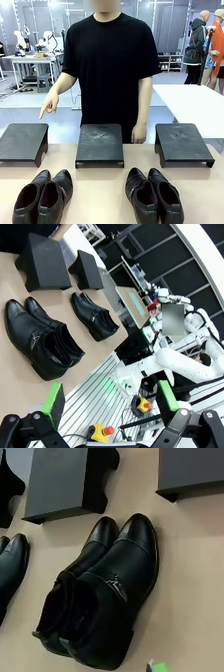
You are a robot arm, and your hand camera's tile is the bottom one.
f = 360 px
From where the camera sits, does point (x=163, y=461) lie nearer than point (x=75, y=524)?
Yes
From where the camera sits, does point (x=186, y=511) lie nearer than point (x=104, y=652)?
No
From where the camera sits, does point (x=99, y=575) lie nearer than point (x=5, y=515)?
Yes
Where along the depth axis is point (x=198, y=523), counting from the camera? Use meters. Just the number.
0.568
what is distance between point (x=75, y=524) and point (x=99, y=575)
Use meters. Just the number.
0.284
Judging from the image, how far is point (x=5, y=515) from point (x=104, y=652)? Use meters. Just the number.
0.639
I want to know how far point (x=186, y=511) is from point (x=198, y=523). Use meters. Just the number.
0.037
